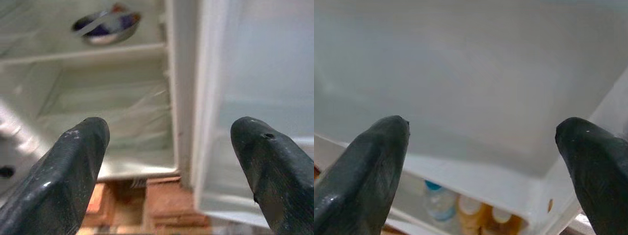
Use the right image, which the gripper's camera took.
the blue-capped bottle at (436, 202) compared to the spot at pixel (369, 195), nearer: The spot at pixel (369, 195)
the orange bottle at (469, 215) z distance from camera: 16.1 inches
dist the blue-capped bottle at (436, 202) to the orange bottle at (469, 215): 2.5 inches
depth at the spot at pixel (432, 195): 15.7 inches
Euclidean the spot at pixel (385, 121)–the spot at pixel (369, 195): 1.3 inches
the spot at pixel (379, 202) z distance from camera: 2.7 inches
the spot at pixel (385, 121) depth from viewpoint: 3.5 inches
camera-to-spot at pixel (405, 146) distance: 3.7 inches
